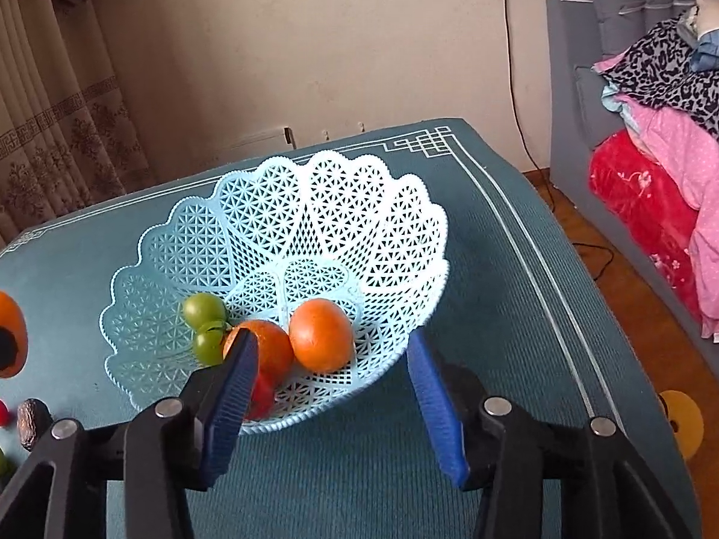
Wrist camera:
Can you tell me if the smooth orange fruit @ column 321, row 331 is narrow enough for a gripper that opens to 0.02 m?
A: Yes B: No
Answer:
B: No
Which way, closer to the camera or farther from it, must the small red cherry tomato @ column 264, row 396 be carried to arrive at the pale blue perforated plastic basket @ column 284, row 233?
A: farther B: closer
Answer:
A: farther
With the camera as the reference point, is the pale blue perforated plastic basket @ column 284, row 233 closer or farther than the smooth orange fruit @ column 321, row 331?
A: farther B: closer
Answer:
A: farther
To get the pale blue perforated plastic basket @ column 284, row 233 to the smooth orange fruit @ column 321, row 331, which way does it have to go in the frame: down or up?
A: up B: down
Answer:
B: down
Up or down in the image: which way must the small red cherry tomato @ column 264, row 396 move to reach the pale blue perforated plastic basket @ column 284, row 233?
A: down B: up
Answer:
B: up
